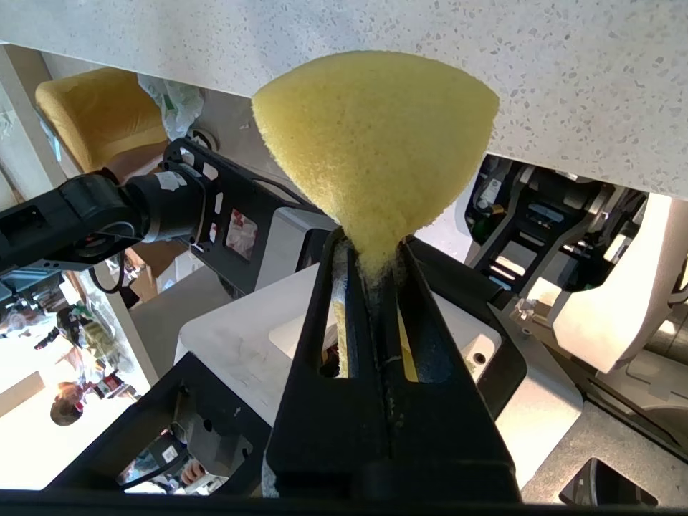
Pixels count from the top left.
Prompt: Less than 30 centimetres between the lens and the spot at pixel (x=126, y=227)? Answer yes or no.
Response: No

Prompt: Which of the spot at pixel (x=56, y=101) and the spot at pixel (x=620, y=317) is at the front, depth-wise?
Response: spot at pixel (x=620, y=317)

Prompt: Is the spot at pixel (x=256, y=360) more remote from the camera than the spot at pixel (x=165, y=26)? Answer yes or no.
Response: No

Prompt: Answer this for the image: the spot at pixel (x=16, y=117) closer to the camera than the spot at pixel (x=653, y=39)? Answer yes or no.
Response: No

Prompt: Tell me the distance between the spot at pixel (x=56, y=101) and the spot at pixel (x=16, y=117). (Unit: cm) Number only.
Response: 102.0

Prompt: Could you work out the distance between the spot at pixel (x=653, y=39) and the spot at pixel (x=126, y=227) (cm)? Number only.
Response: 50.9

